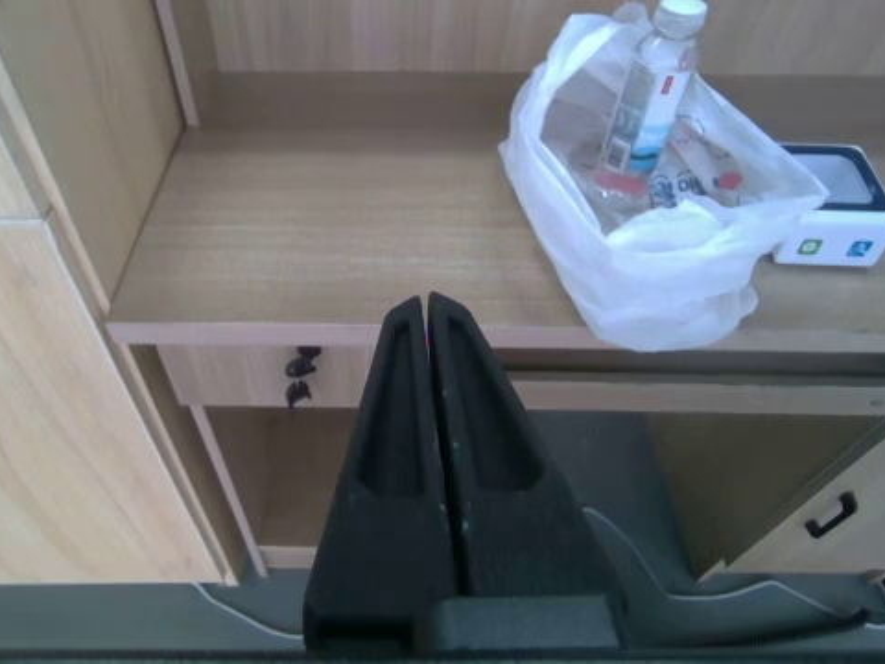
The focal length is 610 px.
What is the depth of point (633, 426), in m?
1.102
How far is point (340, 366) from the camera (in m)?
0.533
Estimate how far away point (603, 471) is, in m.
1.052
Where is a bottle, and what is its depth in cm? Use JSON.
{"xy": [666, 48], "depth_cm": 47.8}
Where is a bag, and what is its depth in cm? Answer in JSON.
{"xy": [653, 273], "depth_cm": 41.7}
